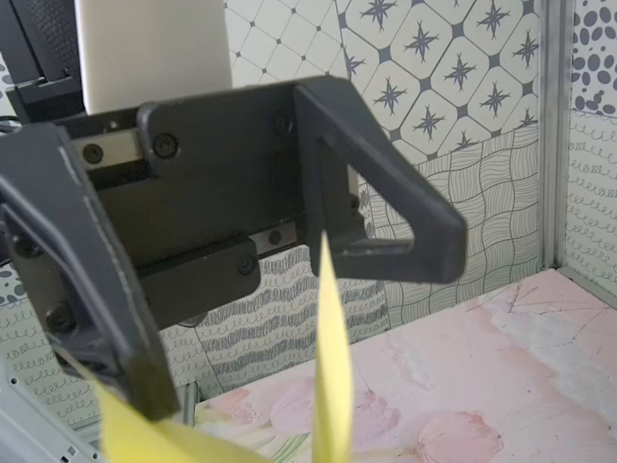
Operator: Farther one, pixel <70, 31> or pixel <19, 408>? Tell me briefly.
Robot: I'd go with pixel <19, 408>.
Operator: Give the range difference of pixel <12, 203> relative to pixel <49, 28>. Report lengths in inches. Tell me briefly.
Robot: Estimated -3.3 in.
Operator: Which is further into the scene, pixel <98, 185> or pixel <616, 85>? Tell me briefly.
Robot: Pixel <616, 85> sits farther back.
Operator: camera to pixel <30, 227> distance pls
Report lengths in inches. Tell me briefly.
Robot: I'd say 3.4 in.
